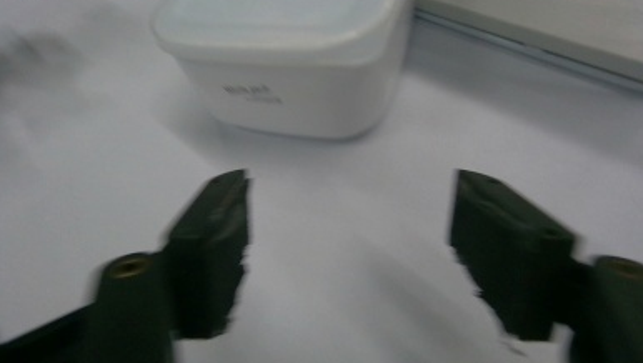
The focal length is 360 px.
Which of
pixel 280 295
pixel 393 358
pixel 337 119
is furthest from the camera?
pixel 337 119

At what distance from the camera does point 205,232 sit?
6.9cm

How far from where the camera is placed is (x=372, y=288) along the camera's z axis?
14.9 centimetres

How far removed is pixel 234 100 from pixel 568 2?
0.186 m

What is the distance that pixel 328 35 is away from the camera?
137 millimetres

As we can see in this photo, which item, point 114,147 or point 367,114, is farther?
point 114,147

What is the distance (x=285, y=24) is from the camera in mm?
146

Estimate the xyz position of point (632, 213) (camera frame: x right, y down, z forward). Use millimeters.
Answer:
(125, 13, 146)

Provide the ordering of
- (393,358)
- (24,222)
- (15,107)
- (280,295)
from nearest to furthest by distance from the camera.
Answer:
(393,358)
(280,295)
(24,222)
(15,107)

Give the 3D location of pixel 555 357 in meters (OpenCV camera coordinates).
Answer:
(0.079, 0.060, 0.124)

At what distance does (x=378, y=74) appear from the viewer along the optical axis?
161 millimetres

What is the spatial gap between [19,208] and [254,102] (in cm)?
15.4

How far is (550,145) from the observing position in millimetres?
168

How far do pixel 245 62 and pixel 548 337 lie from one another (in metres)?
0.136

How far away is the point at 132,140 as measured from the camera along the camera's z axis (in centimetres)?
22.0

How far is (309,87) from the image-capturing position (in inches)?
6.17

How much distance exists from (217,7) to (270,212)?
3.88 inches

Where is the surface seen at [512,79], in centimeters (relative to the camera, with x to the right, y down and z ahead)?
(10.2, -5.5, 19.3)

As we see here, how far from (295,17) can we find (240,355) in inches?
5.46

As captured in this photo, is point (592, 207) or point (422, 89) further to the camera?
point (422, 89)

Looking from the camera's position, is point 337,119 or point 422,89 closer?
point 337,119

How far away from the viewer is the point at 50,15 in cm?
32.8

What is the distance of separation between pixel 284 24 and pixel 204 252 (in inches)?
4.36
